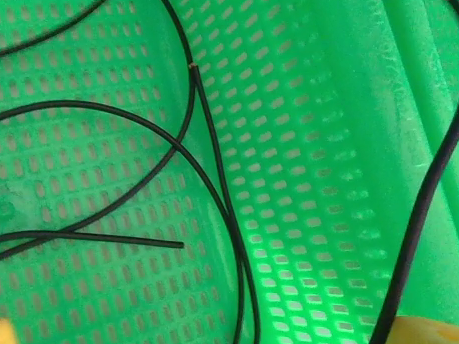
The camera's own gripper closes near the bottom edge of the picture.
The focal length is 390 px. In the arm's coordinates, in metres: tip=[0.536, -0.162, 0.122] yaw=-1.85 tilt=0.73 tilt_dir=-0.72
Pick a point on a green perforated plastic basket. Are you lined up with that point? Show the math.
Green perforated plastic basket: pixel (329, 55)
Spot straight below the gripper: (126, 307)
Error right in the picture ≈ 0.053 m
Error up in the picture ≈ 0.089 m
Picture right, in the arm's axes = (cos(yaw), sin(yaw)) = (cos(-1.85), sin(-1.85)) = (-0.276, -0.961)
Picture up, in the arm's axes = (-sin(yaw), cos(yaw)) = (0.961, -0.276)
Move = error right · picture right + error up · picture up = 0.053 · (-0.276, -0.961) + 0.089 · (0.961, -0.276) = (0.071, -0.075) m
Target = tip + move = (0.536, -0.162) + (0.071, -0.075) = (0.607, -0.237) m
Distance to move = √(0.071² + (-0.075)²) = 0.103 m
Lined up (within 0.02 m)? 0.103 ≥ 0.02, so no
